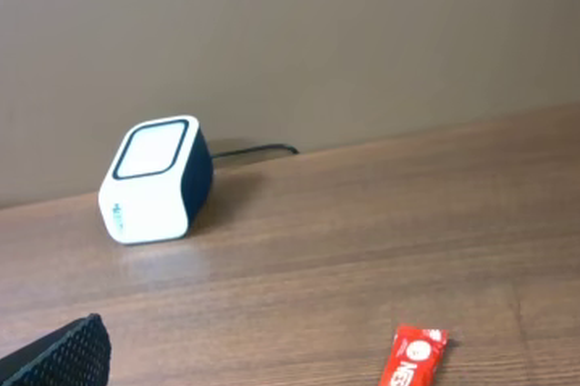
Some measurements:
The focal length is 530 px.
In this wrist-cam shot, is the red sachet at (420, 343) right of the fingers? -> Yep.
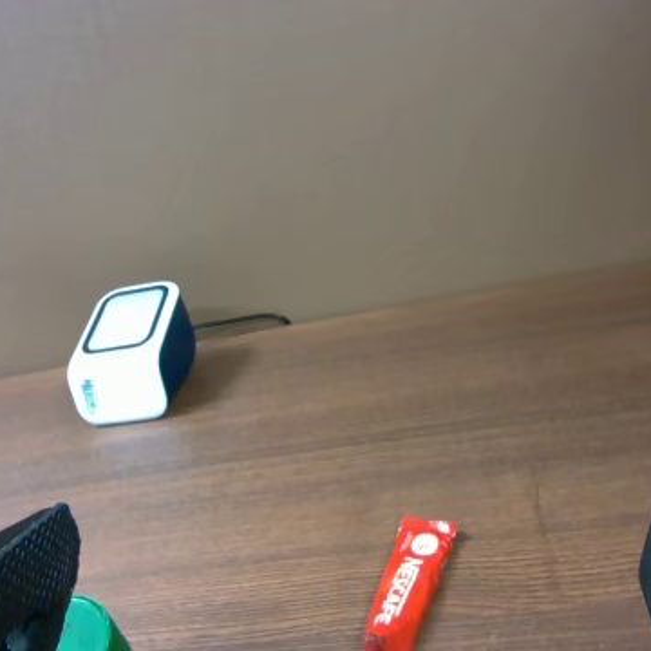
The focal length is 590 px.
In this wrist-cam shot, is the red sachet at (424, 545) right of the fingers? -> Yep.
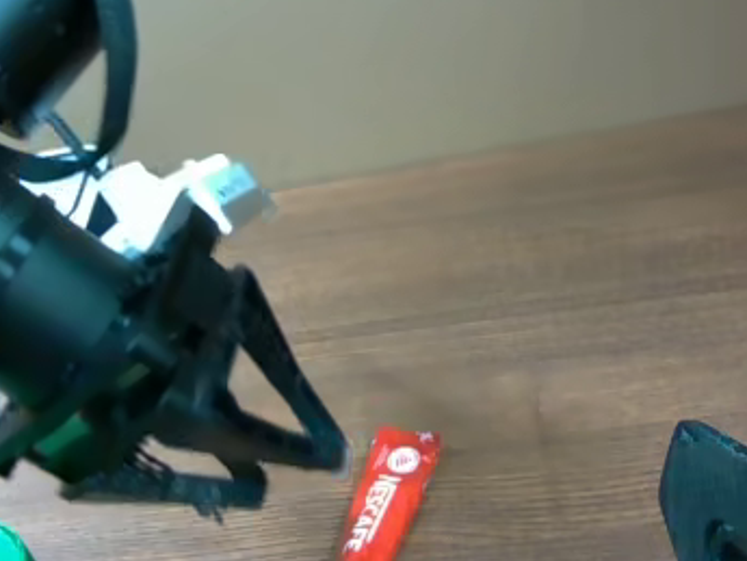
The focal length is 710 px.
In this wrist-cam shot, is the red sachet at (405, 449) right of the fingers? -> Yep.
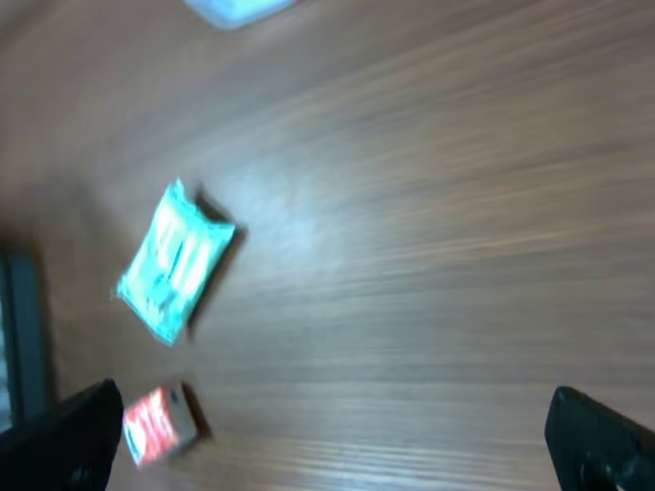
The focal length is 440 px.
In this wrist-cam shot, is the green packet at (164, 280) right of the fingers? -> Nope.
